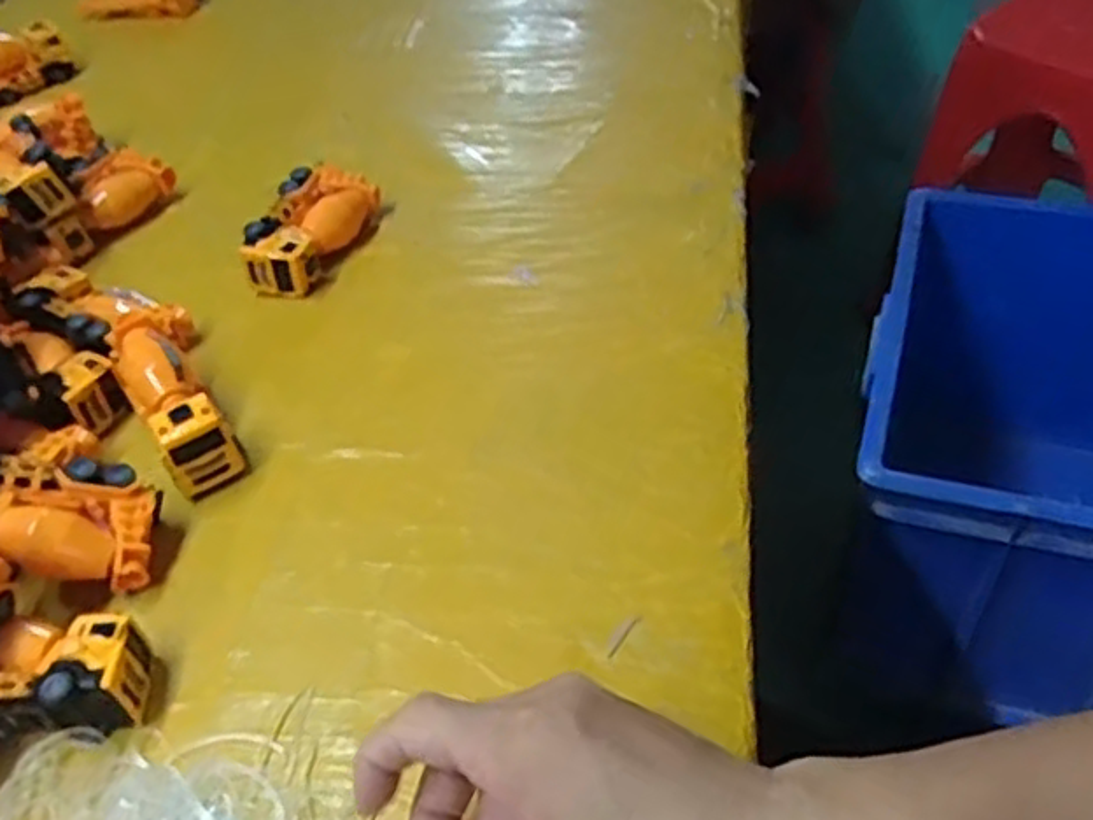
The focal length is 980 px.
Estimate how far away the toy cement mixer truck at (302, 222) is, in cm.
64.1
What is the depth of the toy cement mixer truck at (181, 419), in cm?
51.7
